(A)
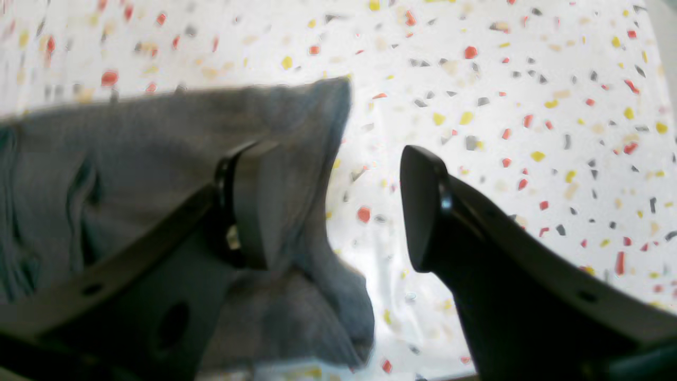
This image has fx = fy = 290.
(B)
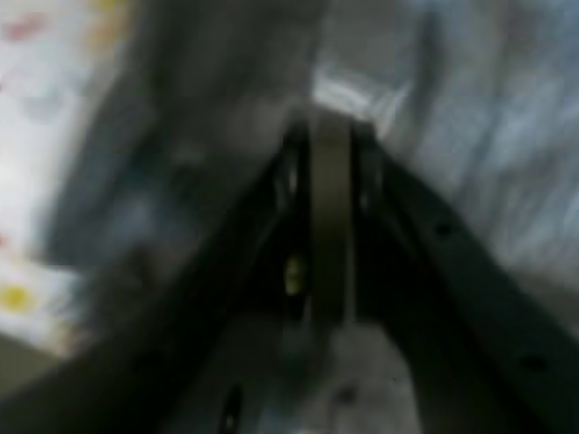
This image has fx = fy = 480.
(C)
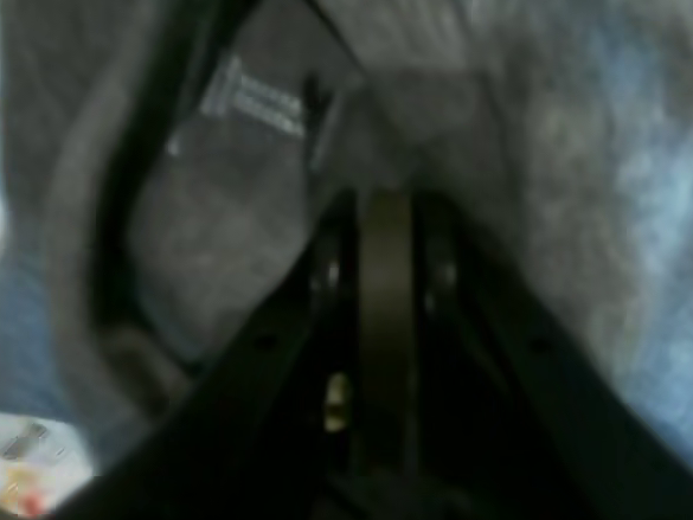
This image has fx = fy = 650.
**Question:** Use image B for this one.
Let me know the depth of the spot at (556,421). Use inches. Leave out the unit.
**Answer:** 1.9

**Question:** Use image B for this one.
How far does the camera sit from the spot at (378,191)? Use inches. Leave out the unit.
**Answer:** 3.6

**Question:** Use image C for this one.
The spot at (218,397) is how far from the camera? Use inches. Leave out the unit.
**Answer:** 3.0

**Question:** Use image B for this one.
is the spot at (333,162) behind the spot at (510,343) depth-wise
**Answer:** Yes

